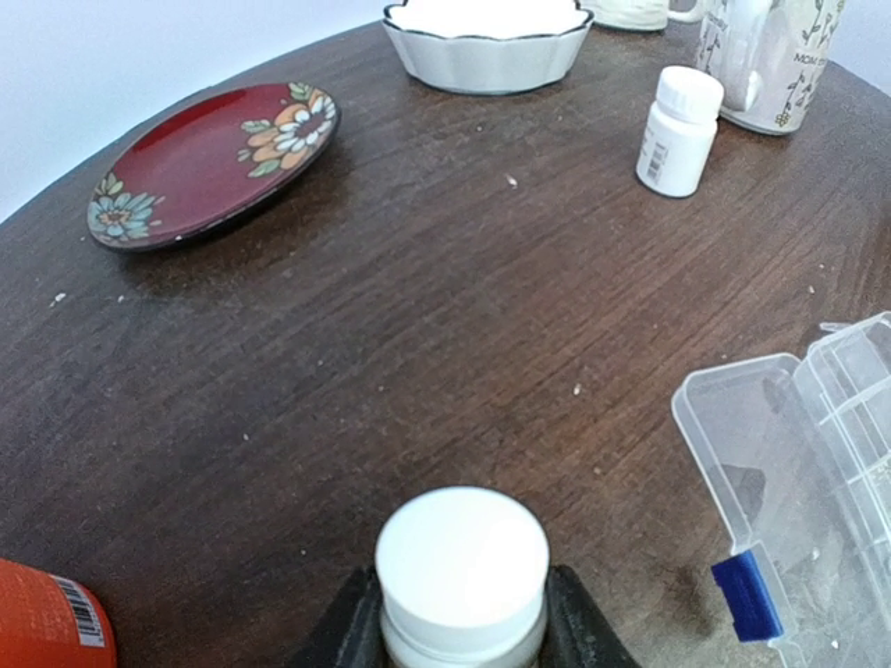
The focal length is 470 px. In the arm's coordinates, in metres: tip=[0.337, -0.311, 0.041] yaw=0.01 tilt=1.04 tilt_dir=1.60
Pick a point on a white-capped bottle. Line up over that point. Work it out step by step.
White-capped bottle: at (462, 571)
Going straight down, the gripper lands at: (463, 591)
Error right in the image ≈ 0.001 m
Error up in the image ≈ 0.000 m
Image right, in the arm's axes = (cos(yaw), sin(yaw)) = (cos(0.01), sin(0.01)) = (1.000, 0.010)
Image up, in the arm's axes = (-sin(yaw), cos(yaw)) = (-0.010, 1.000)
Move = error right · image right + error up · image up = 0.001 · (1.000, 0.010) + 0.000 · (-0.010, 1.000) = (0.001, 0.000) m
New position = tip + move = (0.337, -0.311) + (0.001, 0.000) = (0.338, -0.311) m
Distance to move = √(0.001² + 0.000²) = 0.001 m
Lined up before the move (within 0.02 m)? 0.001 < 0.02, so yes
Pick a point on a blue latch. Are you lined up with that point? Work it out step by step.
Blue latch: at (748, 596)
Going straight down, the gripper lands at: (463, 591)
Error right in the image ≈ 0.072 m
Error up in the image ≈ -0.009 m
Image right, in the arm's axes = (cos(yaw), sin(yaw)) = (cos(0.01), sin(0.01)) = (1.000, 0.010)
Image up, in the arm's axes = (-sin(yaw), cos(yaw)) = (-0.010, 1.000)
Move = error right · image right + error up · image up = 0.072 · (1.000, 0.010) + (-0.009) · (-0.010, 1.000) = (0.072, -0.008) m
New position = tip + move = (0.337, -0.311) + (0.072, -0.008) = (0.409, -0.319) m
Distance to move = √(0.072² + (-0.008)²) = 0.072 m
Lined up (within 0.02 m)? 0.072 ≥ 0.02, so no
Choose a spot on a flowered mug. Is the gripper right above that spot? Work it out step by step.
Flowered mug: at (773, 63)
Going straight down, the gripper lands at: (463, 591)
Error right in the image ≈ 0.185 m
Error up in the image ≈ 0.242 m
Image right, in the arm's axes = (cos(yaw), sin(yaw)) = (cos(0.01), sin(0.01)) = (1.000, 0.010)
Image up, in the arm's axes = (-sin(yaw), cos(yaw)) = (-0.010, 1.000)
Move = error right · image right + error up · image up = 0.185 · (1.000, 0.010) + 0.242 · (-0.010, 1.000) = (0.183, 0.244) m
New position = tip + move = (0.337, -0.311) + (0.183, 0.244) = (0.520, -0.067) m
Distance to move = √(0.183² + 0.244²) = 0.305 m
Lined up (within 0.02 m)? 0.305 ≥ 0.02, so no
